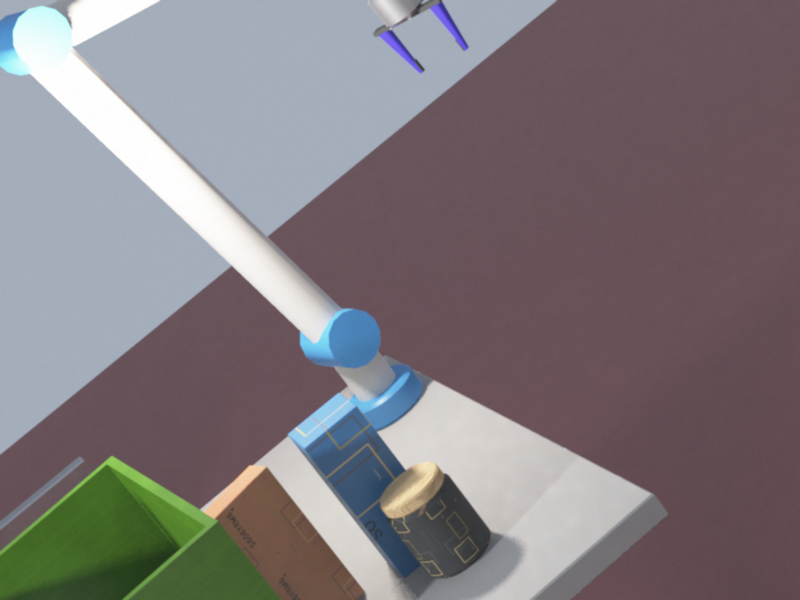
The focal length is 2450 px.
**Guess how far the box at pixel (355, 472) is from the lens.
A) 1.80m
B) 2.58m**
B

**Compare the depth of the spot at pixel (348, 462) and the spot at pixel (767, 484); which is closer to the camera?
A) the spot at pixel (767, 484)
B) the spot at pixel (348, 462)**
B

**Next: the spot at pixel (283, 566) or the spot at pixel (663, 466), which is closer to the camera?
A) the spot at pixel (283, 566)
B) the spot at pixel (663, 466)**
A

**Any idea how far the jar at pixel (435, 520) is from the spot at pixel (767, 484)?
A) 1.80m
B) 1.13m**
A

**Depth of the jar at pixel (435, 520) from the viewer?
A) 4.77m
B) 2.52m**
B

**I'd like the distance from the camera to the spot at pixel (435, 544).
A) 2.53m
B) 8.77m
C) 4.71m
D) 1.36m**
A

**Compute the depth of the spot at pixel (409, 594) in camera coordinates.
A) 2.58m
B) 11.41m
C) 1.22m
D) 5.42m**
A

